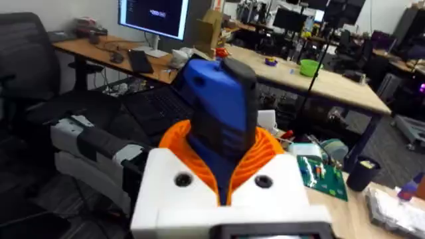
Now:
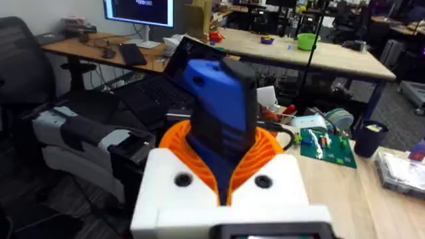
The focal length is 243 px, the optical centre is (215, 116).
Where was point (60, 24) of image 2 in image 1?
[73, 24]
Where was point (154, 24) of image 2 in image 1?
[164, 35]
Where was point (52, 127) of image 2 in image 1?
[69, 135]
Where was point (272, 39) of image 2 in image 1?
[276, 61]
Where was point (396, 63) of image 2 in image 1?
[392, 97]
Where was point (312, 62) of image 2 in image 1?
[312, 89]
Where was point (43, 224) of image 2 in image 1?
[29, 221]
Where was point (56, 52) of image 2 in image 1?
[66, 51]
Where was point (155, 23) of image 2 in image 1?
[166, 34]
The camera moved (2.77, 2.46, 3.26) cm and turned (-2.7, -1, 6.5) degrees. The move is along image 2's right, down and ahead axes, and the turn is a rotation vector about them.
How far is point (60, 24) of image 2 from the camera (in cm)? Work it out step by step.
In image 1: (73, 24)
Lens distortion: small
Corrected for the turn = (73, 24) rotated by (2.7, 1, -6.5) degrees = (66, 28)
Shift in x = 66 - 60 = 6 px, too small to triangulate
Estimated depth ~ 219.5 cm
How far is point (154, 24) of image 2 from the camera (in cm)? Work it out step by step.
In image 1: (164, 35)
Lens distortion: small
Corrected for the turn = (164, 35) rotated by (2.7, 1, -6.5) degrees = (158, 29)
Shift in y = 29 - 24 = 5 px, too small to triangulate
Estimated depth ~ 187.9 cm
